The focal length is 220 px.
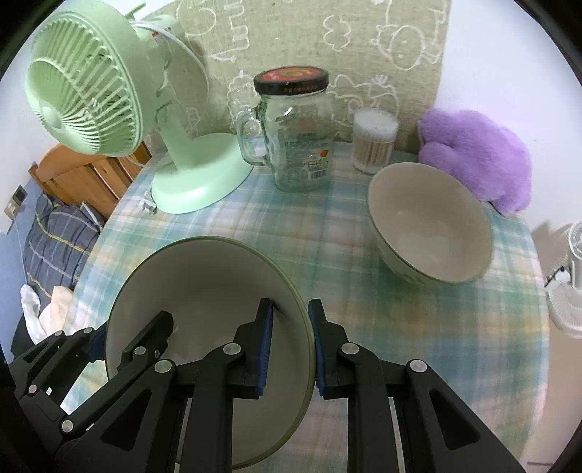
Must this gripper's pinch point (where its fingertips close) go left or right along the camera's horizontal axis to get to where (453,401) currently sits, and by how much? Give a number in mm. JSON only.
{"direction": "right", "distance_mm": 50}

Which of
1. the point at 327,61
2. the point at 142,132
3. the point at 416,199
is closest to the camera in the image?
the point at 142,132

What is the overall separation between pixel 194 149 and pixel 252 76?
0.483 ft

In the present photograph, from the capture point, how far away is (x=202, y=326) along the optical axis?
0.496 feet

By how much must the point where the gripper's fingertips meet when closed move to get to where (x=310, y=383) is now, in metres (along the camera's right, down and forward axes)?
(0.007, 0.016, -0.052)

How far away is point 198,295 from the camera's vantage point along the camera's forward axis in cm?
14.6

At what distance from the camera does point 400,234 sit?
0.656ft

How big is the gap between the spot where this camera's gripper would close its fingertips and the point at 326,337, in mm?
46

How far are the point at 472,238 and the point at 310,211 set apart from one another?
6.97 inches

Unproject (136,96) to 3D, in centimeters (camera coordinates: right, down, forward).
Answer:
(-11.7, -11.6, 11.1)

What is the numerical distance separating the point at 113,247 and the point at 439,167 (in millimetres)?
468

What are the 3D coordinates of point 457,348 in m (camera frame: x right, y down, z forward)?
(0.163, 0.096, 0.157)

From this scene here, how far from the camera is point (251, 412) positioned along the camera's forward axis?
107 millimetres

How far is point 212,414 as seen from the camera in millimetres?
47

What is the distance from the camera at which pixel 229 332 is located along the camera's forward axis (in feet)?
0.493

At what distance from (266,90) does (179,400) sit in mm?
221

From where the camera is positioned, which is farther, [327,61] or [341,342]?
[327,61]

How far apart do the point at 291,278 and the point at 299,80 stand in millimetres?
183

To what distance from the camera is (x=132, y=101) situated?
11.3cm

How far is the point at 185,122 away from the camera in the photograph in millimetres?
333

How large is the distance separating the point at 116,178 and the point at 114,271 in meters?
0.406

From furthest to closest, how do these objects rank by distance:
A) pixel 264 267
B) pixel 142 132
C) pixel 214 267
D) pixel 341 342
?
1. pixel 142 132
2. pixel 214 267
3. pixel 264 267
4. pixel 341 342

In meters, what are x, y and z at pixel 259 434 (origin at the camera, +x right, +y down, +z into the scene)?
(-0.015, 0.093, 0.084)

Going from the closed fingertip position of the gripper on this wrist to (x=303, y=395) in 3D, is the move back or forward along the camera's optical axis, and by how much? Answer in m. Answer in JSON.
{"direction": "back", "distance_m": 0.052}

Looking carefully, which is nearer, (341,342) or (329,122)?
(341,342)

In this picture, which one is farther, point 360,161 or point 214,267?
point 360,161

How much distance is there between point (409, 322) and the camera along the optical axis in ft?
0.585
